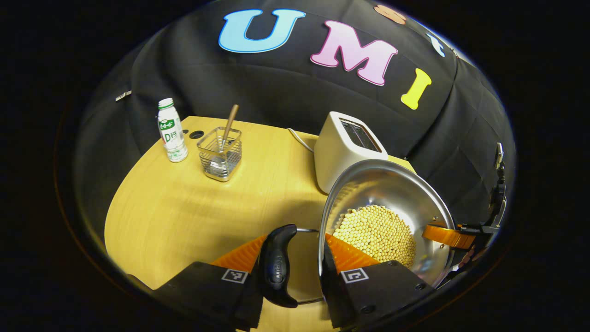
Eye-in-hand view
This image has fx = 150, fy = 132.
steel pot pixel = (x=383, y=189)
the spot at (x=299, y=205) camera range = 0.342m
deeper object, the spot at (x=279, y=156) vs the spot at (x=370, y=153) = the spot at (x=279, y=156)
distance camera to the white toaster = 0.286m
